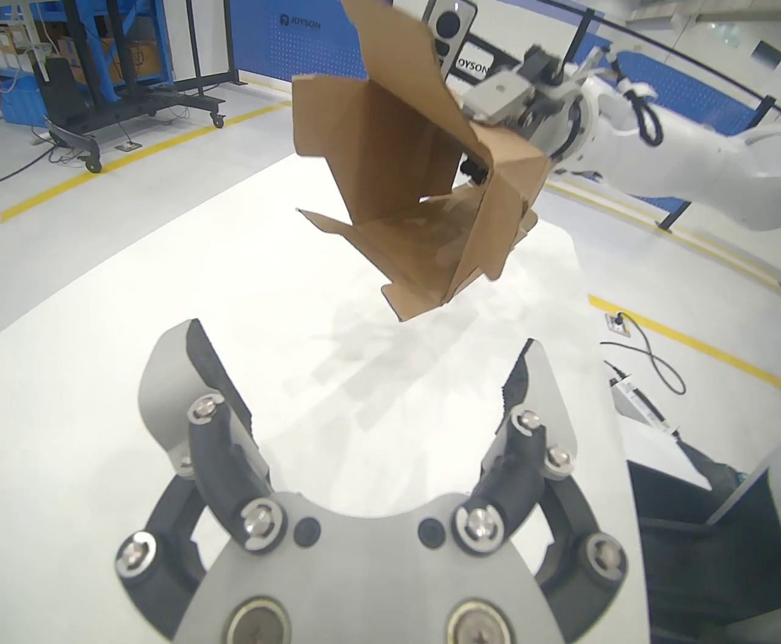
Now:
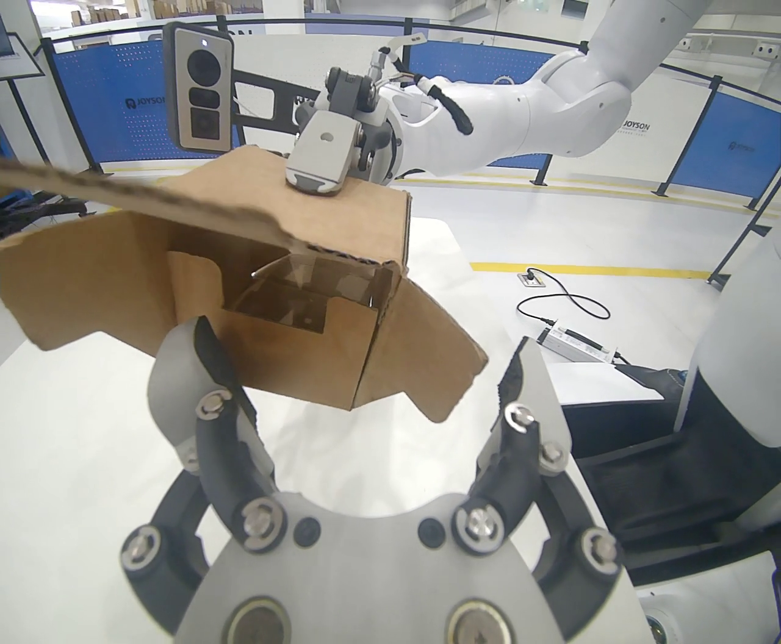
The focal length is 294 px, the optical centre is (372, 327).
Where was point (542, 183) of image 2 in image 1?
[667, 228]
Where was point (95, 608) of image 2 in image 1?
hidden
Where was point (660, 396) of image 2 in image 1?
[708, 487]
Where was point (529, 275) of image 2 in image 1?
[618, 320]
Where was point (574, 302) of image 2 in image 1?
[654, 364]
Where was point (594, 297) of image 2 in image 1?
[676, 367]
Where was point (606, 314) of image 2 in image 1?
[681, 390]
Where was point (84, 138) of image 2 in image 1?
[230, 42]
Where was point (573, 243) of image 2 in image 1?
[676, 303]
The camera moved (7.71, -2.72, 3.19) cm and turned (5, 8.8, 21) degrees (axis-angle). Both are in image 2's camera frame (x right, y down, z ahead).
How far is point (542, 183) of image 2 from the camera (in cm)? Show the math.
Same point in image 1: (667, 228)
Lens distortion: too large to triangulate
Depth ≈ 311.1 cm
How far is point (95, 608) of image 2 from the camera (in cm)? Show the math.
Same point in image 1: hidden, so can't triangulate
Depth ≈ 15.8 cm
